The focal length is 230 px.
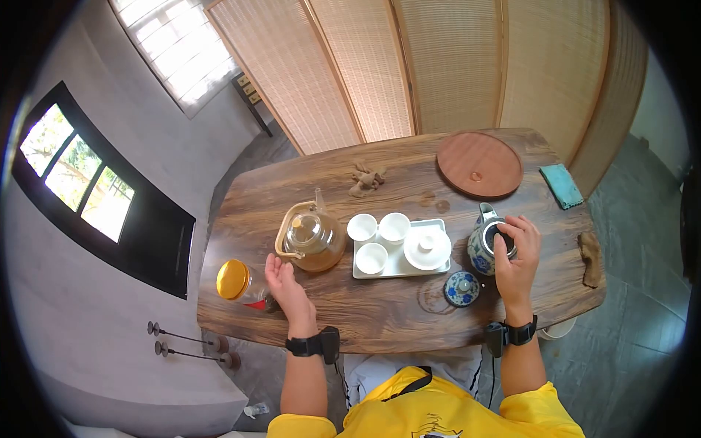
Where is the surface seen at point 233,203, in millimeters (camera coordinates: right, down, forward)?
(-426, -60, 745)

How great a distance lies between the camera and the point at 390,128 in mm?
1193

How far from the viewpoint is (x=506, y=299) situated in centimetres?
27.2

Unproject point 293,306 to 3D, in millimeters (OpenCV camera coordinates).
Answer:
(-100, 152, 365)

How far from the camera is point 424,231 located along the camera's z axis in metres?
0.427

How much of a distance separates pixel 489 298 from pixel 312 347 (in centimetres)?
35.2

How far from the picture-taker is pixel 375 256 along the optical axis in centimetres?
44.4

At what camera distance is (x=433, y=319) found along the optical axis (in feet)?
1.298

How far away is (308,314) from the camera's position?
0.377 metres

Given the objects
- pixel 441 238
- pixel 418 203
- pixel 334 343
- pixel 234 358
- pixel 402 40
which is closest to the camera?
pixel 334 343

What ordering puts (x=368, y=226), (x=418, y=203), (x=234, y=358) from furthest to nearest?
(x=234, y=358), (x=418, y=203), (x=368, y=226)

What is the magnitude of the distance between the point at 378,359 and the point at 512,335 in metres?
0.375

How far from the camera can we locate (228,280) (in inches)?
15.06

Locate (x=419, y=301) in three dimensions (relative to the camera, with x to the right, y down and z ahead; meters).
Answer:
(0.139, 0.167, 0.421)

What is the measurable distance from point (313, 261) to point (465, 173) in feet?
1.413

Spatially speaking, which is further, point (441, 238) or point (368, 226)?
point (368, 226)

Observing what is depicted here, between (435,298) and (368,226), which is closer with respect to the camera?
(435,298)

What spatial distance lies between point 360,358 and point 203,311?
0.498 m

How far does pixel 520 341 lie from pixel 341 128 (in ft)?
4.907

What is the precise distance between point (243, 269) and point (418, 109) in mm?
952

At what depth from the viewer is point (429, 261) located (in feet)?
1.320

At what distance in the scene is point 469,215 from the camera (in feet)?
1.578
